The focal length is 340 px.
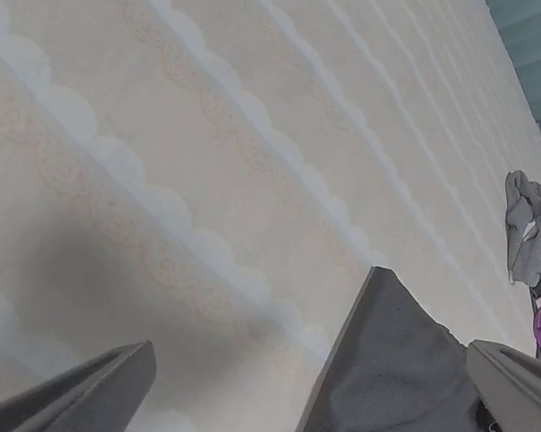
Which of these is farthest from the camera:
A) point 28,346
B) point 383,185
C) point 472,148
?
point 472,148

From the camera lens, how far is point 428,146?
12.86 inches

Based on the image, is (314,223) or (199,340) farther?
(314,223)

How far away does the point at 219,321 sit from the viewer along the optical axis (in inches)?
6.29

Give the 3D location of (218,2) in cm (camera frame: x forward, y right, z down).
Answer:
(17.9, -3.3, -12.5)

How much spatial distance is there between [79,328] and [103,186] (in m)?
0.056

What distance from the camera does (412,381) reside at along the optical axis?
0.751 ft

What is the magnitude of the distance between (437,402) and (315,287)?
16.9 centimetres

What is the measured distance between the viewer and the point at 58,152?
12.3 centimetres

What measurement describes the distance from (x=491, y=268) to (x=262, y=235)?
0.397 m

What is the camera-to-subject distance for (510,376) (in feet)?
0.220

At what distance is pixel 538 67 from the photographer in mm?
1172

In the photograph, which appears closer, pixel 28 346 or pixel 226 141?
pixel 28 346

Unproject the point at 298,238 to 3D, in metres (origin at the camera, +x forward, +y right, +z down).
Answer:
(0.198, 0.016, 0.013)

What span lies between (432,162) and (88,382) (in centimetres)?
34.5

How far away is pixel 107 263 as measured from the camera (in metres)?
0.132

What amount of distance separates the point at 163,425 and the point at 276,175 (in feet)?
0.451

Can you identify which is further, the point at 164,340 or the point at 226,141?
the point at 226,141

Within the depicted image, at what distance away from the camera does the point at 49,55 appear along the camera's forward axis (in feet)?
0.398

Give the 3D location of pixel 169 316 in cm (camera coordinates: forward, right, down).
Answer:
(14.5, -4.4, 4.4)

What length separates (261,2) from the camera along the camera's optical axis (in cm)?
20.2

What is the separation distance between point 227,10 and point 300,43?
0.060 meters

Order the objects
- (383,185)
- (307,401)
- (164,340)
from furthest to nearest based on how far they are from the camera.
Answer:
(383,185) → (307,401) → (164,340)
